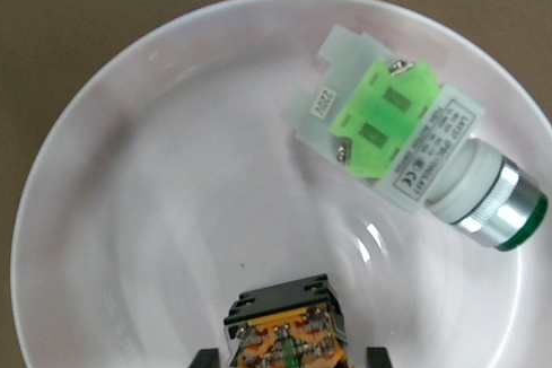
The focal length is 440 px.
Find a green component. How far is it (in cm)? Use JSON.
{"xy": [387, 105], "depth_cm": 12.1}
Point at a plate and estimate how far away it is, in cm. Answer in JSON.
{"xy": [174, 196], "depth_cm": 15.0}
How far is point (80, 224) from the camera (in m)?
0.14
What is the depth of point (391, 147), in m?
0.12
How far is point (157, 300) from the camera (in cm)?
15.5
